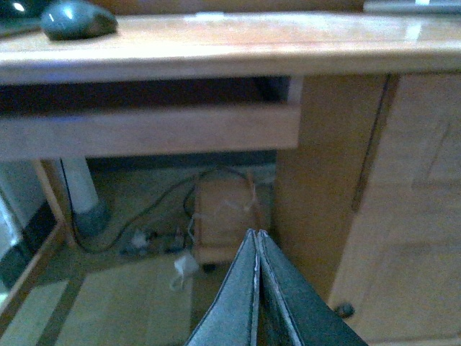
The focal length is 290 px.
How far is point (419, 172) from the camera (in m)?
0.384
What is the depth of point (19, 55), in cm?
27.2
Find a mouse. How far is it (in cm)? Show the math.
Position in the image: (68, 19)
Opposite edges: (41, 20), (116, 20)
Size in pixels = 116 - 41 = 75 px
Actual size: about 8.7 cm
Depth = focal length * actual size / size in pixels = 290 * 8.7 / 75 = 33.6 cm
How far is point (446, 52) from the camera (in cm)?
29.8
